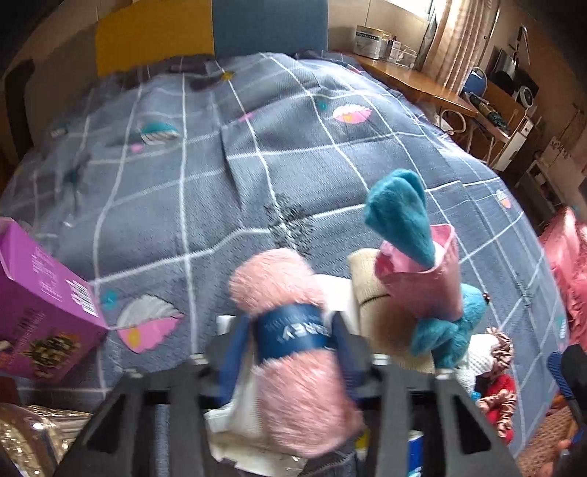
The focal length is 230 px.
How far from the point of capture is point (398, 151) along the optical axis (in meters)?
0.271

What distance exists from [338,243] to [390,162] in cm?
15.8

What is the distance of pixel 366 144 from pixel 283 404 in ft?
1.026

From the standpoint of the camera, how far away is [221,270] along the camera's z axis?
181mm

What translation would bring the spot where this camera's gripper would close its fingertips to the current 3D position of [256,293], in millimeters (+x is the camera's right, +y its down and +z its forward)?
(-17, -14, -9)

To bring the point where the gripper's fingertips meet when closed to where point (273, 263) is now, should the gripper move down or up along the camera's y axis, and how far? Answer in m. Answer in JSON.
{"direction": "up", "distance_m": 0.031}

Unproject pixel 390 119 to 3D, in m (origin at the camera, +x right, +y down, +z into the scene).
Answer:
(0.166, -0.224, 0.291)

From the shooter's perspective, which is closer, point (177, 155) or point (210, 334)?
point (210, 334)

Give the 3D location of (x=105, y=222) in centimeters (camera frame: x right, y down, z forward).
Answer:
(-20.6, -3.8, 19.0)

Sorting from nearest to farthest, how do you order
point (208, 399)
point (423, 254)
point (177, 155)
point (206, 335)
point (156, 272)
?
point (208, 399), point (423, 254), point (206, 335), point (156, 272), point (177, 155)

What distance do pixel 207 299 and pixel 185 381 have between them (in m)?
0.109

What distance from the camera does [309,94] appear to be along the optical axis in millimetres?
287

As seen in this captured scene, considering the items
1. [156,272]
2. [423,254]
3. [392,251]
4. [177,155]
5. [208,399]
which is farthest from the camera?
[177,155]

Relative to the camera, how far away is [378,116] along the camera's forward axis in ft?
0.944

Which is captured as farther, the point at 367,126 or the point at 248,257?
the point at 367,126

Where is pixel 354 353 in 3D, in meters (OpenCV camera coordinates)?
(0.028, 0.041, 0.085)

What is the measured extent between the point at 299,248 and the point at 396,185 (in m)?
0.112

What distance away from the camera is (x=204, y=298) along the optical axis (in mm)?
170

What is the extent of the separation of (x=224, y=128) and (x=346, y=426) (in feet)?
1.174

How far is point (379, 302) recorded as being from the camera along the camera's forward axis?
13.6 centimetres

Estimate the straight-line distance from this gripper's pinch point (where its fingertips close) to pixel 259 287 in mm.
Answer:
25

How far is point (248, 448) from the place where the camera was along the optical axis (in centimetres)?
10.2

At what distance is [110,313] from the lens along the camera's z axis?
152mm

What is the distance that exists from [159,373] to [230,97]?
1.398ft

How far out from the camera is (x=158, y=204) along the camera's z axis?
212 millimetres

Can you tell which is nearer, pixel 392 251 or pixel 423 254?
pixel 423 254

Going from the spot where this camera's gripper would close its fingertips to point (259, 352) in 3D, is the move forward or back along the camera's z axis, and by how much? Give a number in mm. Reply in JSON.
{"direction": "back", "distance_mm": 22}
